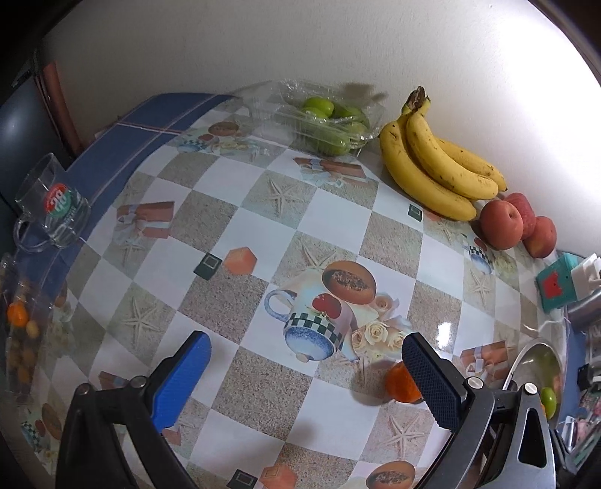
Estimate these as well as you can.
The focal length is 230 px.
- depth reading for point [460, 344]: 19.8 centimetres
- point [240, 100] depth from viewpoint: 35.5 centimetres
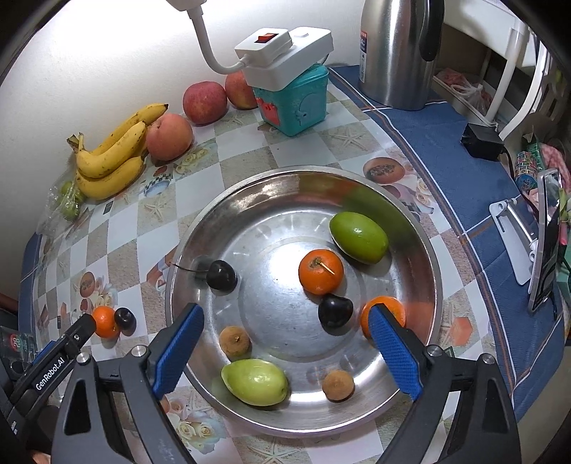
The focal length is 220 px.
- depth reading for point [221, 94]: 27.5 centimetres
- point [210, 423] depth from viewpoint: 15.5 centimetres
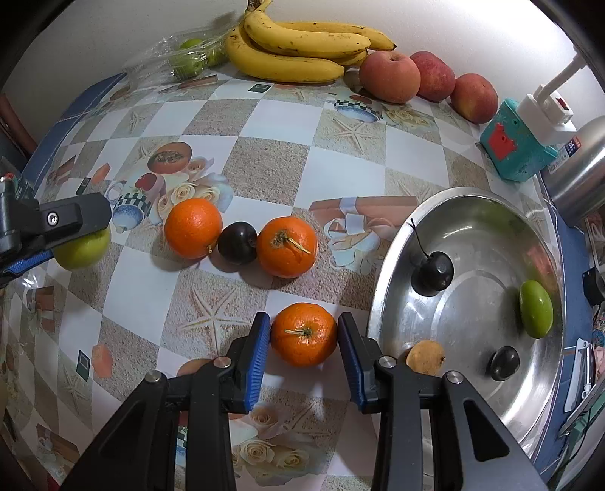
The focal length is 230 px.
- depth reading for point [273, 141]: 18.6 centimetres
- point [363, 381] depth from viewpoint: 7.2 centimetres
